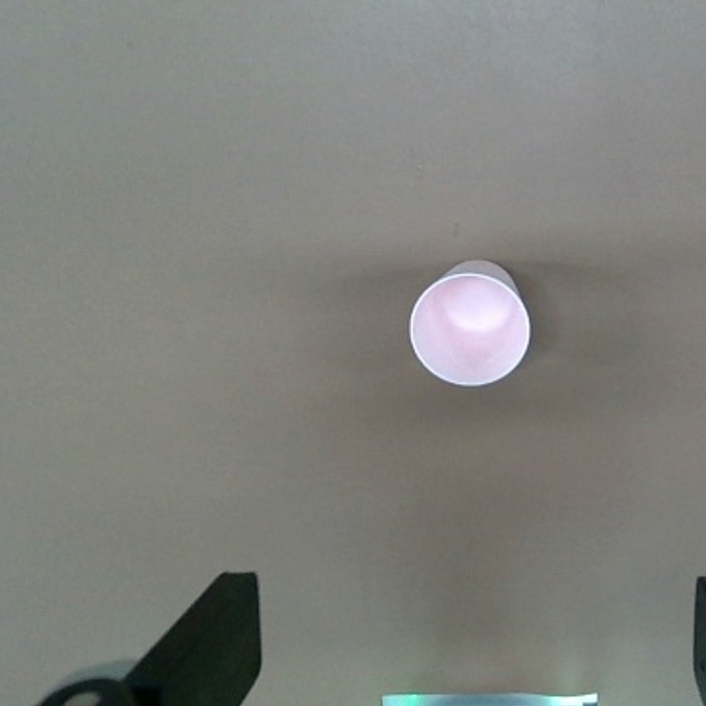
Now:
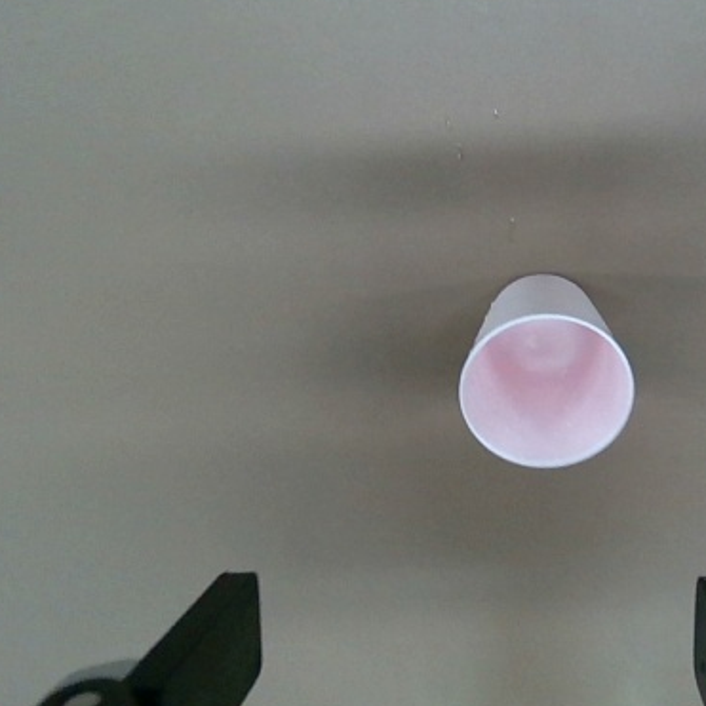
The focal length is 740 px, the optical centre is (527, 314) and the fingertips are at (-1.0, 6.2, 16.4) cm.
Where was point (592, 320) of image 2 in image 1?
[505, 282]
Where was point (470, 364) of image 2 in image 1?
[419, 306]
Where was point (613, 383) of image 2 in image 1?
[517, 327]
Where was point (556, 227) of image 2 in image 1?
[486, 225]
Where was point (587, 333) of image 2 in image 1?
[501, 292]
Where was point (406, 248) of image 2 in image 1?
[378, 239]
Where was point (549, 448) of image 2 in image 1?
[474, 374]
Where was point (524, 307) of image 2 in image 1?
[455, 272]
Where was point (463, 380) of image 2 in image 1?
[413, 317]
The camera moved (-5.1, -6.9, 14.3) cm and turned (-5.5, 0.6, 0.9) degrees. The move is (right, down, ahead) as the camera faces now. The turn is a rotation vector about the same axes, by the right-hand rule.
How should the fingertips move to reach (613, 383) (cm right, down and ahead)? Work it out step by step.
In image 1: (517, 327)
Lens distortion: small
With the camera's turn undone = (517, 327) rotated by (5.5, -0.6, -0.9) degrees = (509, 256)
Disparity in y = 256 - 383 = -127 px
Pixels from centre = 256 - 314 = -58 px
Depth = (focal length × move down - pixels from centre × move ahead) / disparity = (740 × (-6.9) - (-58) × 14.3) / (-127) = (-5106 - (-829.4)) / (-127) = -4276.6 / (-127) = 33.7 cm
Right of the camera = (x - centre x) × depth / focal length = (613 - 527) × 33.7 / 740 = 3.9 cm
Down from the camera = (y - centre y) × depth / focal length = (383 - 314) × 33.7 / 740 = 3.1 cm
Offset = (right, down, depth) - fingertips = (3.9, 3.1, 33.7) - (-1.0, 6.2, 16.4) = (4.9, -3.1, 17.3) cm
Between the fingers? no
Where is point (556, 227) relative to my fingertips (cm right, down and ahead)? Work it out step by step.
In image 1: (486, 225)
Lens distortion: small
With the camera's turn undone = (486, 225) rotated by (5.5, -0.6, -0.9) degrees = (476, 153)
Disparity in x = 476 - 556 = -80 px
Pixels from centre = 476 - 527 = -51 px
Depth = (focal length × move right - pixels from centre × move ahead) / disparity = (740 × (-5.1) - (-51) × 14.3) / (-80) = (-3774 - (-729.3)) / (-80) = -3044.7 / (-80) = 38.1 cm
Right of the camera = (x - centre x) × depth / focal length = (556 - 527) × 38.1 / 740 = 1.5 cm
Down from the camera = (y - centre y) × depth / focal length = (227 - 314) × 38.1 / 740 = -4.5 cm
Offset = (right, down, depth) - fingertips = (1.5, -4.5, 38.1) - (-1.0, 6.2, 16.4) = (2.5, -10.7, 21.7) cm
Between the fingers? no
